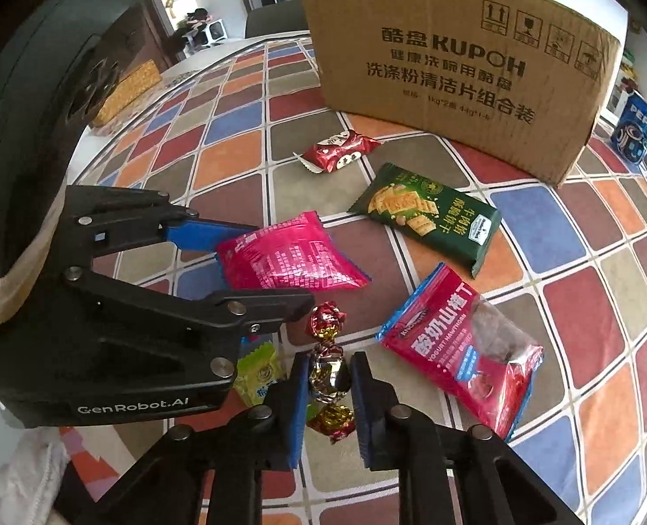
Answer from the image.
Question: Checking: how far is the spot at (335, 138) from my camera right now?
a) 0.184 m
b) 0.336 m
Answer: a

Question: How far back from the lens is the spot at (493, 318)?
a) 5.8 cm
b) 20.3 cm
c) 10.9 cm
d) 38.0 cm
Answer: c

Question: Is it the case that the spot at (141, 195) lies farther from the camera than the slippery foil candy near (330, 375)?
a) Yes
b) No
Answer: a

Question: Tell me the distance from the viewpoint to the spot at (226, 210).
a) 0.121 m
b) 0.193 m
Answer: b

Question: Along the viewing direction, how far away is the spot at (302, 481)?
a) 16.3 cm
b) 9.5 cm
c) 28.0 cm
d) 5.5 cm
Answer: b

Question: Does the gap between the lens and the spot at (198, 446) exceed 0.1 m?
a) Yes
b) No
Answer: b

